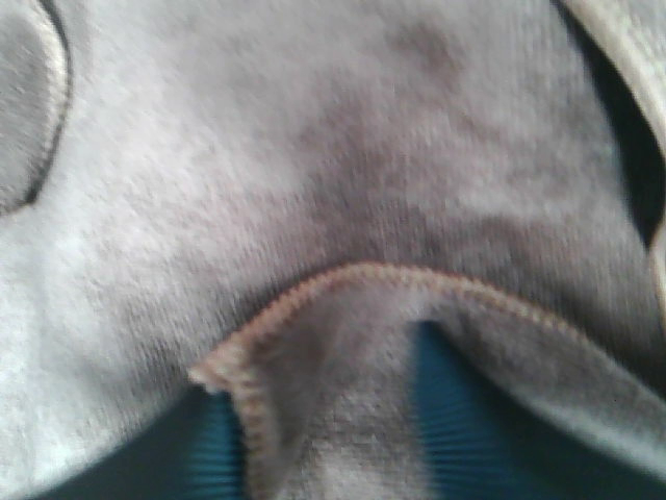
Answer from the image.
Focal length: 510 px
Prompt: Kindly provide the distance between pixel (172, 82) and pixel (554, 267). In cm, please.
Response: 9 cm or so.

Prompt: Distance, pixel (42, 434) to pixel (609, 142) in cm?
Response: Approximately 15 cm.

Prompt: Distance of pixel (554, 267) from the lens in cm?
Response: About 11 cm.

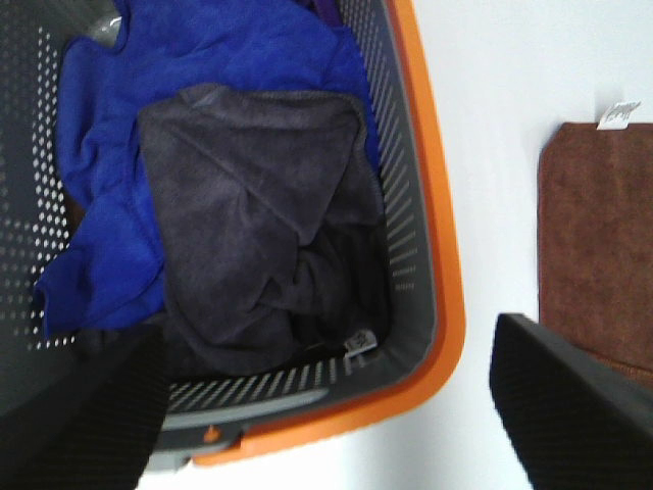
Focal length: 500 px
Prompt: Kindly provide the distance between pixel (572, 393) and pixel (66, 41). In cm, please.
Response: 47 cm or so.

Prompt: Distance, pixel (178, 79) to pixel (288, 75) in cm?
Response: Approximately 8 cm.

Prompt: Distance of pixel (14, 213) from the lens in cm?
Response: About 33 cm.

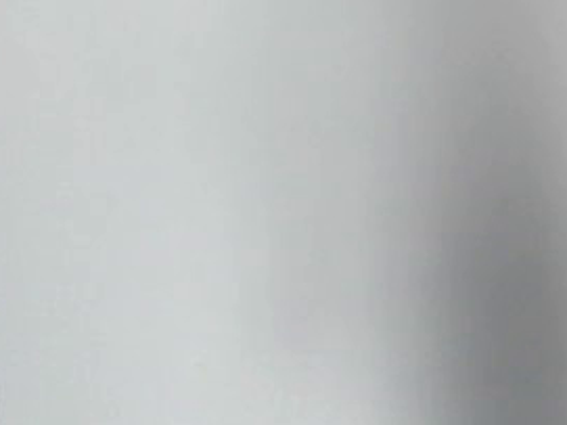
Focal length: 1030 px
Prompt: Kindly provide the distance between pixel (492, 252) and pixel (30, 329). In cm, please.
Response: 19 cm or so.

Prompt: Distance, pixel (86, 411) to pixel (241, 137) in cm?
Response: Approximately 12 cm.

Prompt: Distance of pixel (473, 319) from the lens in cm?
Response: About 42 cm.

